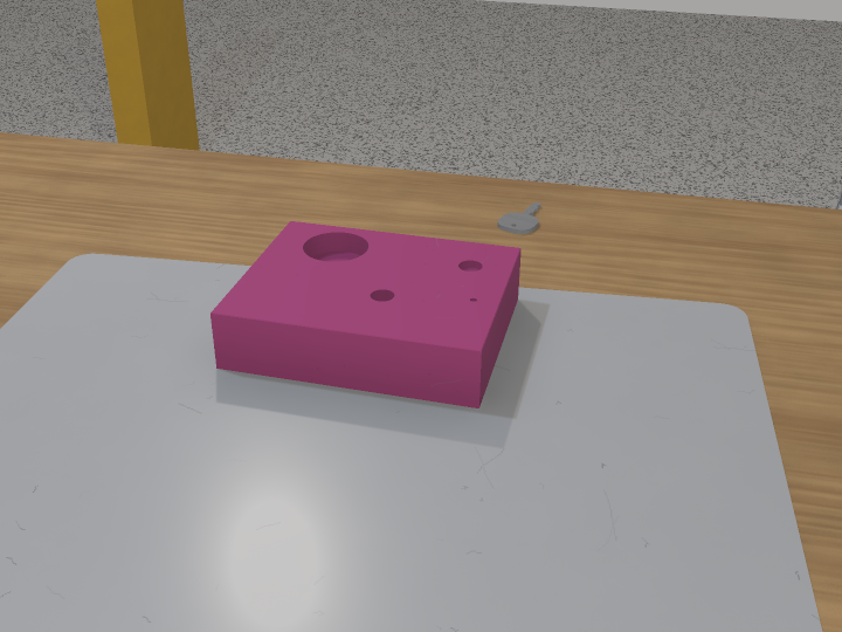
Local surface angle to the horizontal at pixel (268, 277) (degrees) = 0
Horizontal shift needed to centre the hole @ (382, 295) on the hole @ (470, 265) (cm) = 6
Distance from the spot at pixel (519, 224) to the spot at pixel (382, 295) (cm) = 19
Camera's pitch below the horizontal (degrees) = 30
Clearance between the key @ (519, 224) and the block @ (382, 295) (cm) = 10
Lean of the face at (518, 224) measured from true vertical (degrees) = 88
